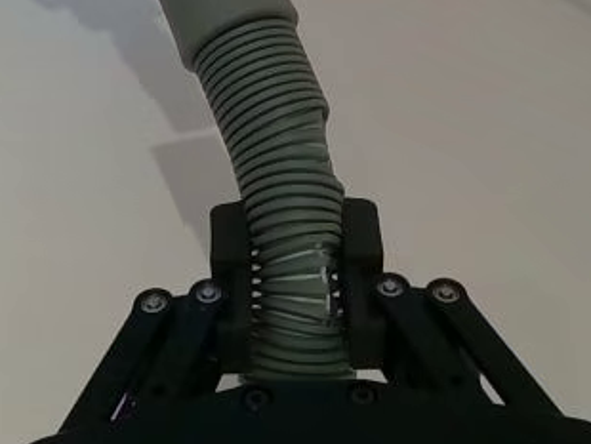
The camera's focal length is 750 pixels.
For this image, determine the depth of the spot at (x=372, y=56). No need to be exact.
Roughly 42 centimeters from the viewpoint.

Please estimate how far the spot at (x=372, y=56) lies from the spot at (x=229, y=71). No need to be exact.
Just about 26 centimeters.

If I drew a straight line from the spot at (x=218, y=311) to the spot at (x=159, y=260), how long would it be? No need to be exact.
They're about 12 centimeters apart.

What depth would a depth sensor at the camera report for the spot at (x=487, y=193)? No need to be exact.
I'd estimate 33 centimeters.

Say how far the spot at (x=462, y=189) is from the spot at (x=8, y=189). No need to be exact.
Roughly 19 centimeters in a straight line.

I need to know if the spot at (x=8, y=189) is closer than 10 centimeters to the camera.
No

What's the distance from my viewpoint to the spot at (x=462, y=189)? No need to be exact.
Estimated at 33 centimeters.

